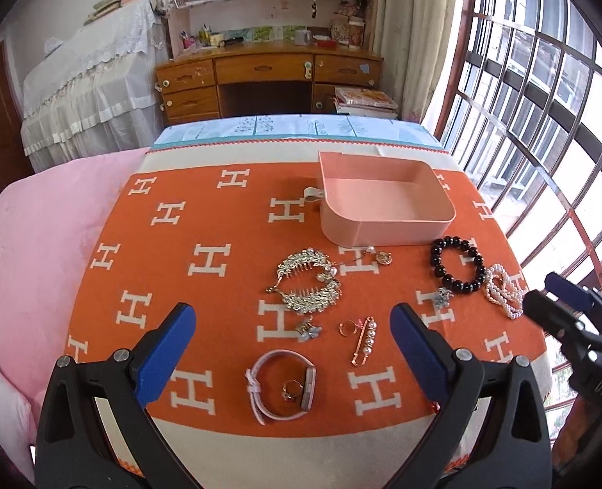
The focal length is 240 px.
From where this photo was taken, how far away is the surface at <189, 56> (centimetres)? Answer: 89.7 centimetres.
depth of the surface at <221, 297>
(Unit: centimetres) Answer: 23.8 centimetres.
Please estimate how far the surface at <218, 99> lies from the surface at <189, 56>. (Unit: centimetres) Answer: 34.5 centimetres.
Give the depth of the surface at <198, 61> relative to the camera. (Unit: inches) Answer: 33.4 inches.
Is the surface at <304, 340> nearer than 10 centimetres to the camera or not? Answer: No.
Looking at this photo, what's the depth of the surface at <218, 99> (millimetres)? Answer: 1036 millimetres.
